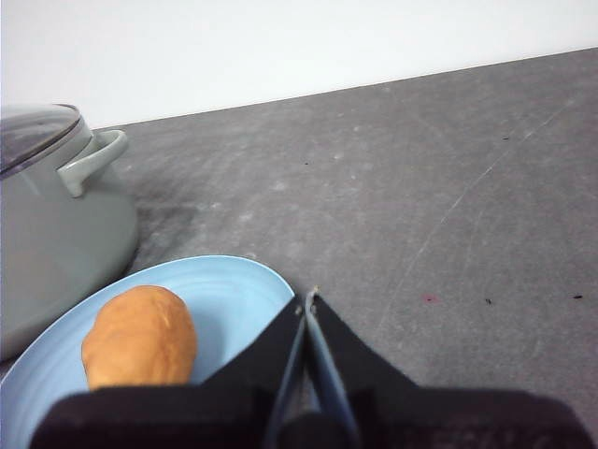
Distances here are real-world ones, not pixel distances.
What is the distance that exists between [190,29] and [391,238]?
576mm

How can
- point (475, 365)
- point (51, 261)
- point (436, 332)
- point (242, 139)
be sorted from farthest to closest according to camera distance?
point (242, 139)
point (51, 261)
point (436, 332)
point (475, 365)

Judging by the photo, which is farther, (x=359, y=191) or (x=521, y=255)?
(x=359, y=191)

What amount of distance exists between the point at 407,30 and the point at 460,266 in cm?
49.5

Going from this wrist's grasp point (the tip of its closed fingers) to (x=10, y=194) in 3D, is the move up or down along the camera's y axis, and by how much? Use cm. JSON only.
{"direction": "up", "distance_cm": 4.5}

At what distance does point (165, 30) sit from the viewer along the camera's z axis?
0.734 metres

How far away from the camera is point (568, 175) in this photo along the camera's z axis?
374 mm

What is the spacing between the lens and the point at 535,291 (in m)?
0.275

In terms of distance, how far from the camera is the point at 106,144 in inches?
13.85

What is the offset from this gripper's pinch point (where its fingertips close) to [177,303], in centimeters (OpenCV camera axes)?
(-8.3, 2.6, 13.9)

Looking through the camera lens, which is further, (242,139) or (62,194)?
(242,139)

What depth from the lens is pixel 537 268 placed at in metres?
0.291

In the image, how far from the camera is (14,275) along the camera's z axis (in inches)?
11.39

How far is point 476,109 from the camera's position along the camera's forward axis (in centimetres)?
53.7

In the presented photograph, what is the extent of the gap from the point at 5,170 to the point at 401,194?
1.050ft

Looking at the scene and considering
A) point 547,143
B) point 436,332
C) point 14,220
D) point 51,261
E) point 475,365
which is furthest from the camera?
point 547,143

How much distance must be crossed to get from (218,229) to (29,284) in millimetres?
174

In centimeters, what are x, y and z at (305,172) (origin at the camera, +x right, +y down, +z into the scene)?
(-0.2, -6.0, 49.8)

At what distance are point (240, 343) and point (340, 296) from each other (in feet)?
0.259

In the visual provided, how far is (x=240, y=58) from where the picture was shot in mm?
743

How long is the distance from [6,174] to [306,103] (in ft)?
1.674

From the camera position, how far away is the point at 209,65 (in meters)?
0.759

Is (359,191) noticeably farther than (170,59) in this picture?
No

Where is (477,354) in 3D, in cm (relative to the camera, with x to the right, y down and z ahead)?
(10.0, 7.7, 24.6)

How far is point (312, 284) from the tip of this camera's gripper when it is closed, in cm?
19.7

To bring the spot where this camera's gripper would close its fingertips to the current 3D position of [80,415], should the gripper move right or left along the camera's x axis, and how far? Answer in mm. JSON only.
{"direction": "left", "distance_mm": 28}

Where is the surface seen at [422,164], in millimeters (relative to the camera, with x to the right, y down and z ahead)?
(124, -63, 452)
